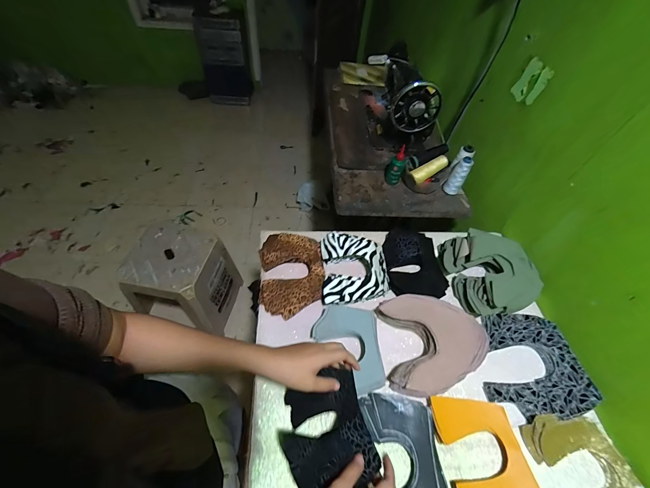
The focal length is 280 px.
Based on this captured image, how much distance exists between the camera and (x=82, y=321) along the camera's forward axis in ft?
0.875

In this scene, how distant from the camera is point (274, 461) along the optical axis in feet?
1.408

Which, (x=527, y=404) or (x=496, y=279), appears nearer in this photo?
(x=527, y=404)

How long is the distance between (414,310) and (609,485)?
37.4 centimetres

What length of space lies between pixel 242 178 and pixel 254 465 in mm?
1667

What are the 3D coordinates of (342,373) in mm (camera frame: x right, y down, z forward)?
(27, 200, 434)

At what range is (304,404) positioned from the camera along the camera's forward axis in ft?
1.488

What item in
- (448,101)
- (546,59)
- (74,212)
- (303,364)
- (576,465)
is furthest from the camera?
(74,212)

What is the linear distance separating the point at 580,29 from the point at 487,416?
72.6 centimetres

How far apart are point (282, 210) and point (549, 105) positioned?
1.286 metres

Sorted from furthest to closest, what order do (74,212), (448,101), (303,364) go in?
(74,212), (448,101), (303,364)

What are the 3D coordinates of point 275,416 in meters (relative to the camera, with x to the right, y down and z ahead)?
(-0.080, 0.281, 0.458)

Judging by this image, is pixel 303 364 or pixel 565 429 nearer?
pixel 303 364

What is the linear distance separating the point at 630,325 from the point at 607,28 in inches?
19.84

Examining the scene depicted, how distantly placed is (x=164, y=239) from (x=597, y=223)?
1199mm

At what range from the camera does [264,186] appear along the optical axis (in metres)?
1.765

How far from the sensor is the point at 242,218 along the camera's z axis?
1.622m

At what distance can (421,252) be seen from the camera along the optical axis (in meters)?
0.656

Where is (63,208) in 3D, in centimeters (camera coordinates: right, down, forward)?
(-145.9, -19.9, 156.7)

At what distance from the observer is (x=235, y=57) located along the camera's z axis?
1.998m

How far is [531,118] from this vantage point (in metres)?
0.646

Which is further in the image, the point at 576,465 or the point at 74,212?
the point at 74,212

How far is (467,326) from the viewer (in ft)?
1.730
